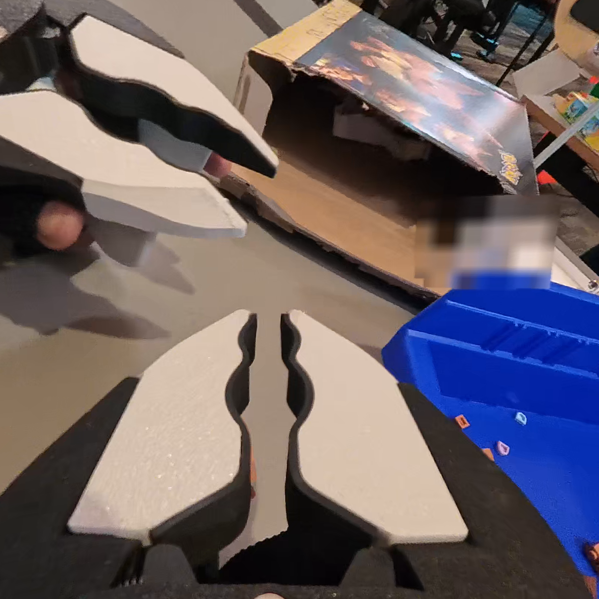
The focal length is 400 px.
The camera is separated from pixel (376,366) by 10.2 cm.
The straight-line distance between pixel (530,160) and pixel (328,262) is 23.3 cm.
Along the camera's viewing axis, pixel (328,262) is 32.7 cm out.
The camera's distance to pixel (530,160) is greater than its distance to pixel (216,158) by 21.4 cm.
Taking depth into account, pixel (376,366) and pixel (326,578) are 13.1 cm apart.
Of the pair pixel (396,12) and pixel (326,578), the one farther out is pixel (396,12).
